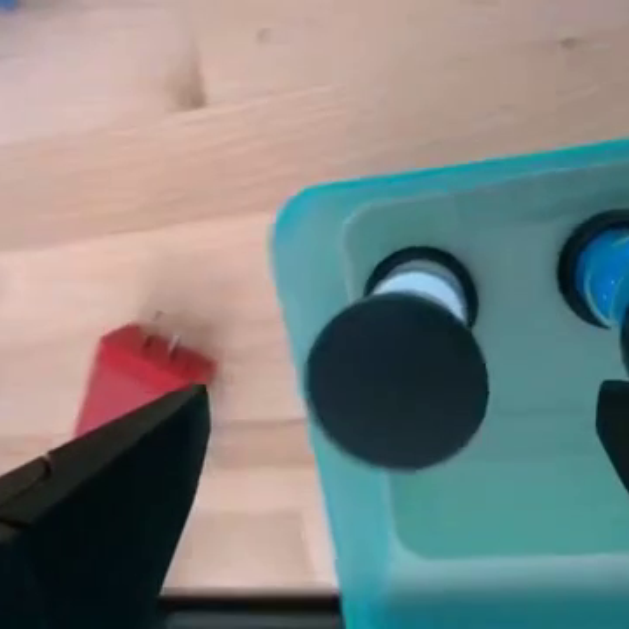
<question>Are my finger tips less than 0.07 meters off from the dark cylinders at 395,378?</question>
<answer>Yes.</answer>
